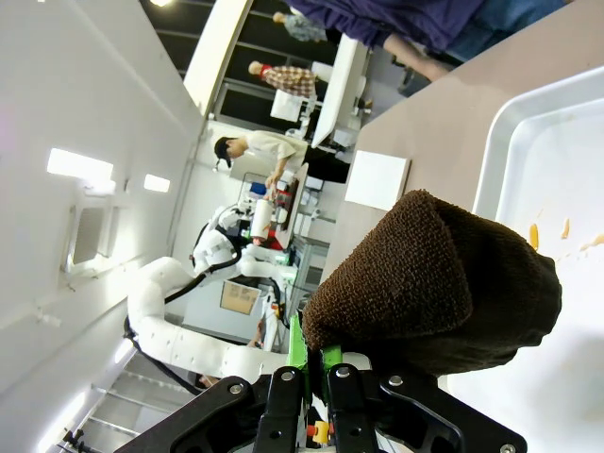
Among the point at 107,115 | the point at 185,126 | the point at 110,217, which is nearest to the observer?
the point at 107,115

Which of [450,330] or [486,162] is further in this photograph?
[486,162]

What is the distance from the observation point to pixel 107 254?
284.3 cm

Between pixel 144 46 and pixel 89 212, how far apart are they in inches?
59.71

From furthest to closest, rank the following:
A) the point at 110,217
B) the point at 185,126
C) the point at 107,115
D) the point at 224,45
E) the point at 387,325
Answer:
the point at 224,45 > the point at 185,126 > the point at 110,217 > the point at 107,115 > the point at 387,325

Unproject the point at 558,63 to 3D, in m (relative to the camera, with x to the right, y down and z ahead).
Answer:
(0.283, -0.186, 0.272)

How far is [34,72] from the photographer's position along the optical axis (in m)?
1.368

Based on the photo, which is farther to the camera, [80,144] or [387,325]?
[80,144]

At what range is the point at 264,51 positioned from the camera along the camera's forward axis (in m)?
4.979

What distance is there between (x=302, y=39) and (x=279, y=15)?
54.3 cm

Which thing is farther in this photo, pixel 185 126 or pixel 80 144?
pixel 185 126

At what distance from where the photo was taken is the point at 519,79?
0.344 m

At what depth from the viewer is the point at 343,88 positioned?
5.615ft

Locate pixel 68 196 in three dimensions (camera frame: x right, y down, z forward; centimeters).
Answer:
(-170.1, -26.1, 210.7)

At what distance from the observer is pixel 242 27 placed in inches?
192.16

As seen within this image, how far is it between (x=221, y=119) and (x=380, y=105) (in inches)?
107.87

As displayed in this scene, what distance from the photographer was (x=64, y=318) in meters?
2.303

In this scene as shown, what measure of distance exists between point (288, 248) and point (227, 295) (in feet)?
2.716

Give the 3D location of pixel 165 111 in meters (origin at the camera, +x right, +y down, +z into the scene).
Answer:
(-1.528, -1.353, 3.508)

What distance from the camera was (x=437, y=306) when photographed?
0.342ft

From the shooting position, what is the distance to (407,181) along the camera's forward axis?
639 millimetres

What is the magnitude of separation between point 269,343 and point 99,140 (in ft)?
6.724

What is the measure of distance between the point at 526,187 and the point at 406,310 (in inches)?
11.73
